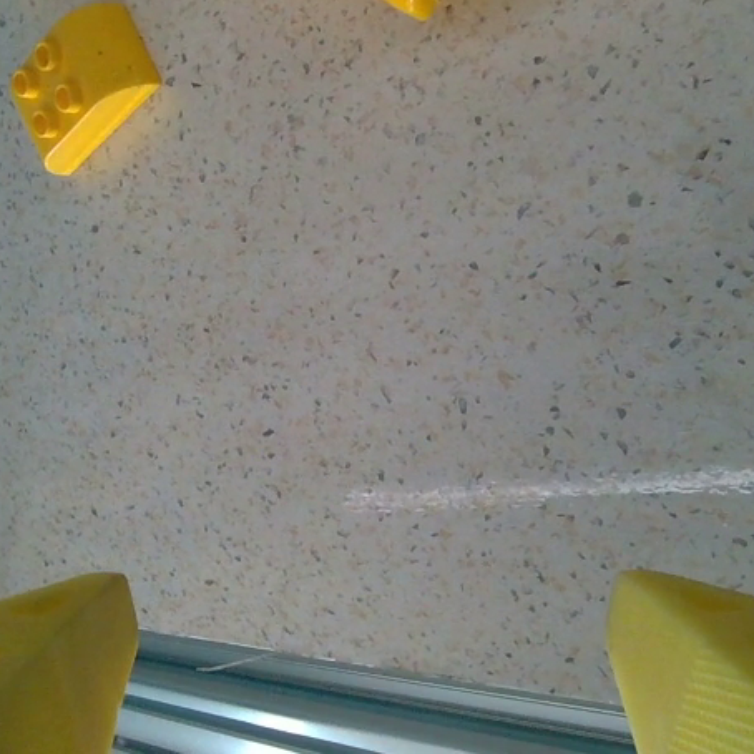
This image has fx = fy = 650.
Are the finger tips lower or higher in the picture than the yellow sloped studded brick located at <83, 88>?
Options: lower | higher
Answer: lower
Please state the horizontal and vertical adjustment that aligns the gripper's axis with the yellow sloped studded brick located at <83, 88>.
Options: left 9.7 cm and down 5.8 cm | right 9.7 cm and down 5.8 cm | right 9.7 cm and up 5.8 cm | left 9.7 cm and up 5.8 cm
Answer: left 9.7 cm and up 5.8 cm
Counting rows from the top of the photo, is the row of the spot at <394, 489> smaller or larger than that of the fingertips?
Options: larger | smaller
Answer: smaller
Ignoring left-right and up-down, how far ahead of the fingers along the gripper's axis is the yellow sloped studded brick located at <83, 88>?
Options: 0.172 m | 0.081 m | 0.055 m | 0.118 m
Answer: 0.172 m
